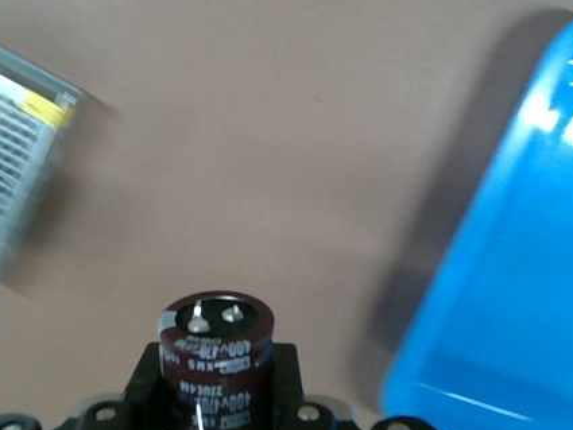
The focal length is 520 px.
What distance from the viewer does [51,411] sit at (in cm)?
33.2

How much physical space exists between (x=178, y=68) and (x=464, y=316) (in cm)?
22.5

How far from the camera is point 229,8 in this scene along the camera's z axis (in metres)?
0.273

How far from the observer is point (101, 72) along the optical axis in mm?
277

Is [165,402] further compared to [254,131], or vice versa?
[254,131]

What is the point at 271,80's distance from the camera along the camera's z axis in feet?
0.936

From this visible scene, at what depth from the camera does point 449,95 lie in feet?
0.967

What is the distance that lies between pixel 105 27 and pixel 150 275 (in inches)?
5.66

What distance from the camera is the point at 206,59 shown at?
28.0 cm

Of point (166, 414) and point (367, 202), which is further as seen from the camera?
point (367, 202)

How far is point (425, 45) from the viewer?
28.6 centimetres

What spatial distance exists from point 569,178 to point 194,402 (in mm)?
265

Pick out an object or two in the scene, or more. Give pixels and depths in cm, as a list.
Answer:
- dark brown electrolytic capacitor [216, 367]: 13.1 cm

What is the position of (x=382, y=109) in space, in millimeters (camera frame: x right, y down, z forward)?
(53, -59, 294)

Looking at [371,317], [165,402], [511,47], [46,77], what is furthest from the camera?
[371,317]

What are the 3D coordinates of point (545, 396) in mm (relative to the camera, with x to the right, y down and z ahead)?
(166, 117, 351)

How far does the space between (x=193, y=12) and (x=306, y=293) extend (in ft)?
0.572

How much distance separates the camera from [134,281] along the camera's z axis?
12.27 inches
